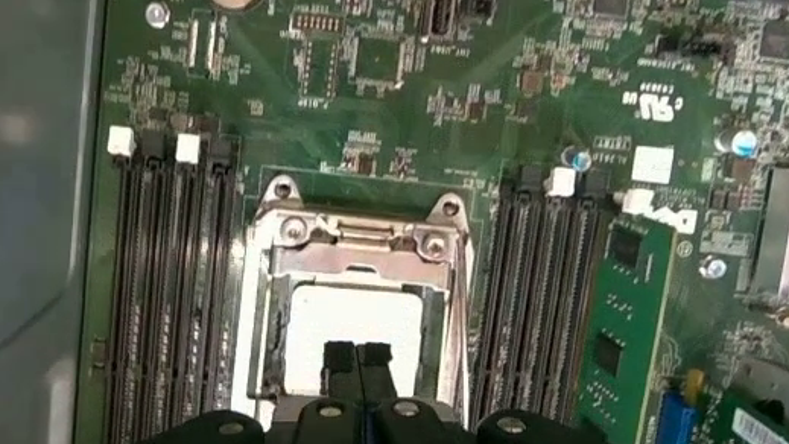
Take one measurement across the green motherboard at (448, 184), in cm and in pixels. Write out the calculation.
Actual size ≈ 22.6 cm
Edge pixels: (94, 173), (768, 195)
Size in the image = sqrt((768 - 94)^2 + (195 - 173)^2) = 674 px
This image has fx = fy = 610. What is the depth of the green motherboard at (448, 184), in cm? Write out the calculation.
Depth = focal length * actual size / size in the image = 610 * 22.6 / 674 = 20.5 cm
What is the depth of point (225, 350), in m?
0.202
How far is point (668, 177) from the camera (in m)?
0.201
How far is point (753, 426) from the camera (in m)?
0.172
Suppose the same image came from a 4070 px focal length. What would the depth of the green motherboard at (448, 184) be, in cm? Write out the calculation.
Depth = focal length * actual size / size in the image = 4070 * 22.6 / 674 = 136.5 cm
